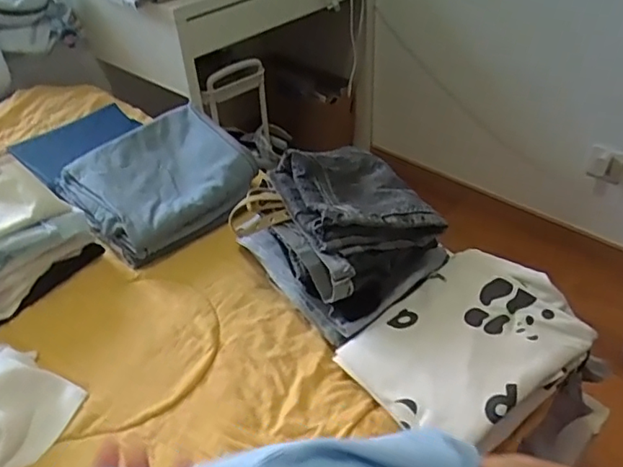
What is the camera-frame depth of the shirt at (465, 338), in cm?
69.6
